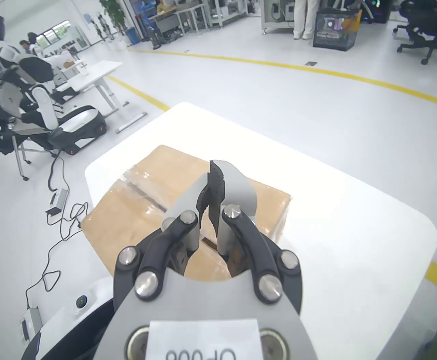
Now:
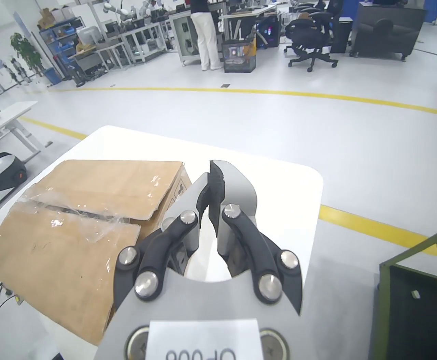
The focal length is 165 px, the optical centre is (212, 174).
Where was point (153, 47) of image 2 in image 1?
[233, 10]
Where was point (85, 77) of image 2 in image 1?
[162, 40]
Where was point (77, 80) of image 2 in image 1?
[154, 43]
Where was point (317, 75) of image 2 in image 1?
[432, 70]
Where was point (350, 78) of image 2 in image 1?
out of view
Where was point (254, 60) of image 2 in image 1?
[354, 36]
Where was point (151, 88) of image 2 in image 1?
[225, 58]
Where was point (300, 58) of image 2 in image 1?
[414, 44]
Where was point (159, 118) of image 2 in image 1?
[228, 93]
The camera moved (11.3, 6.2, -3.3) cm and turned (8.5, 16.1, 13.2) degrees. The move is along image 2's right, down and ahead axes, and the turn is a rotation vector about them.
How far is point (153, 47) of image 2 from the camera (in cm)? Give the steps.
Same point in image 1: (233, 10)
Lens distortion: too large to triangulate
Depth by eye ~ 444.3 cm
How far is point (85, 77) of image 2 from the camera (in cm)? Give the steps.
Same point in image 1: (162, 40)
Lens distortion: too large to triangulate
Depth by eye ~ 401.3 cm
